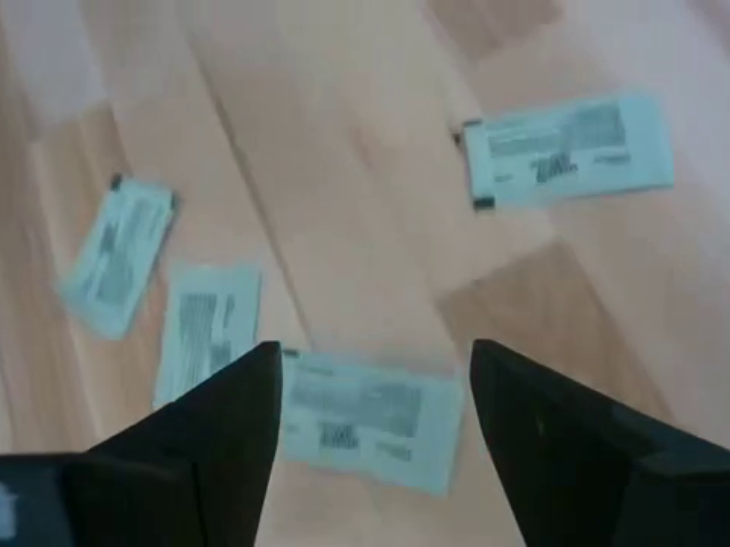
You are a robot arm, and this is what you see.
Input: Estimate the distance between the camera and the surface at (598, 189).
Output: Approximately 16.5 cm.
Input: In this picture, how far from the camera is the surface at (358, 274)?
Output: About 17.3 cm.
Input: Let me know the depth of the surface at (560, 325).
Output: I'd say 15.6 cm.
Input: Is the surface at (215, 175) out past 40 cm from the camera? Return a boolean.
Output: false
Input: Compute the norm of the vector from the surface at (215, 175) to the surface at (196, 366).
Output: Just about 7.6 cm.
